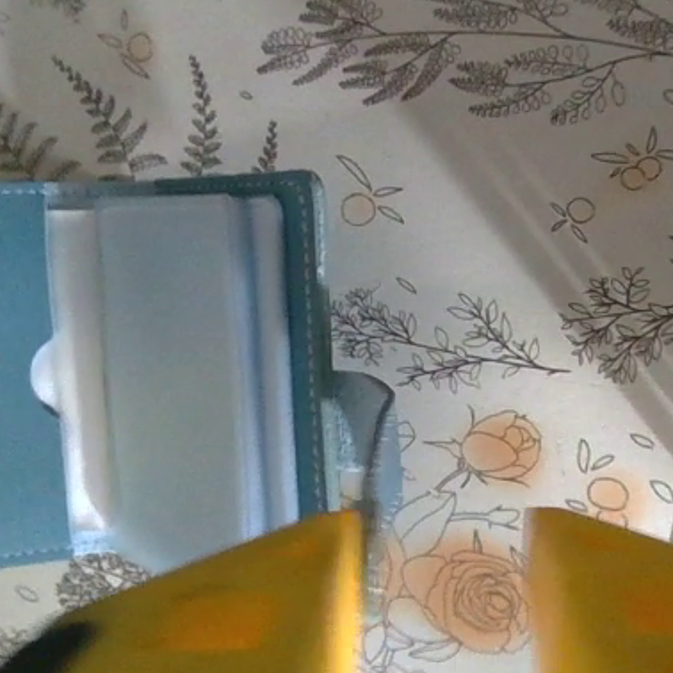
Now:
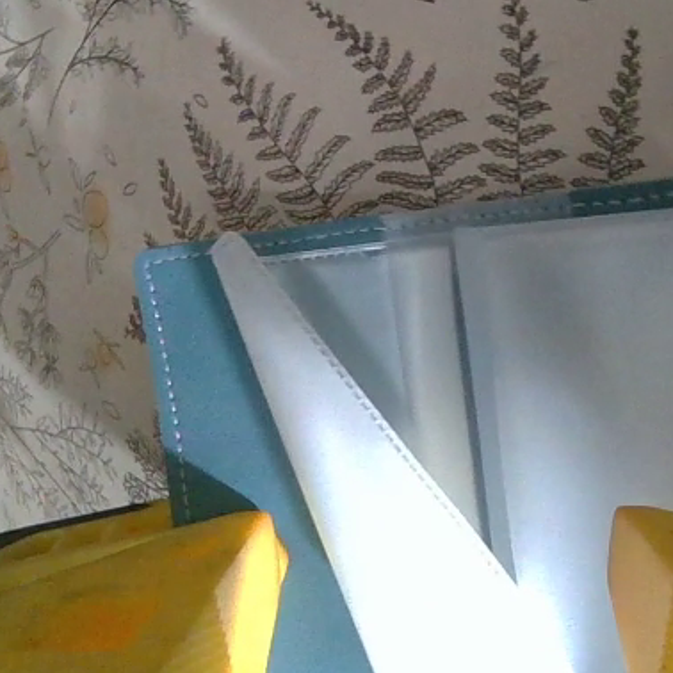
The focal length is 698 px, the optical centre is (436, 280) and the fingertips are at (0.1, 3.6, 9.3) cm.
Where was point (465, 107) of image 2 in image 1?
[167, 154]
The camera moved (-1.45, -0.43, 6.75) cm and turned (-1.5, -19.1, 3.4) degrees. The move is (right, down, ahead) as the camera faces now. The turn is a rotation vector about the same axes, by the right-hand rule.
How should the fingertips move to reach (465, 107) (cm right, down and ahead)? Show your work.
In image 1: (167, 154)
Lens distortion: small
Corrected for the turn = (167, 154) rotated by (1.5, 19.1, -3.4) degrees = (404, 153)
Parallax in x = 404 - 465 = -61 px
Pixels from centre = 404 - 436 = -32 px
Depth = (focal length · move right - pixels from centre · move ahead) / parallax = (698 · (-1.45) - (-32) · 6.75) / (-61) = (-1012.1 - (-216)) / (-61) = -796.1 / (-61) = 13.1 cm
Right of the camera = (x - centre x) · depth / focal length = (465 - 436) · 13.1 / 698 = 0.5 cm
Down from the camera = (y - centre y) · depth / focal length = (107 - 280) · 13.1 / 698 = -3.2 cm
From the fingertips = (right, down, depth) - fingertips = (0.5, -3.2, 13.1) - (0.1, 3.6, 9.3) = (0.4, -6.8, 3.8) cm
Is that point where the fingertips would close? no
